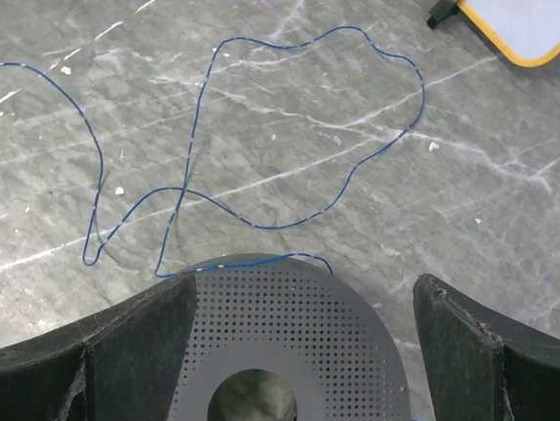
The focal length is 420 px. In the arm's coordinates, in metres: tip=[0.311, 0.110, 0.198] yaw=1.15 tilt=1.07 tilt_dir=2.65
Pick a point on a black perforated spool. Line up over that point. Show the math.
Black perforated spool: at (286, 322)
Going straight down, the gripper lands at: (287, 297)
Error right in the image: about -0.001 m
Error up in the image: about -0.016 m
Image right, in the arm's axes = (cos(yaw), sin(yaw)) = (cos(1.15), sin(1.15)) = (0.408, 0.913)
Image up, in the arm's axes = (-sin(yaw), cos(yaw)) = (-0.913, 0.408)
Move = error right * image right + error up * image up = -0.001 * (0.408, 0.913) + (-0.016) * (-0.913, 0.408) = (0.014, -0.007) m
Target = tip + move = (0.311, 0.110) + (0.014, -0.007) = (0.325, 0.103) m
Distance to move = sqrt(0.014^2 + (-0.007)^2) = 0.016 m
Lined up already (within 0.02 m)? 0.016 < 0.02, so yes
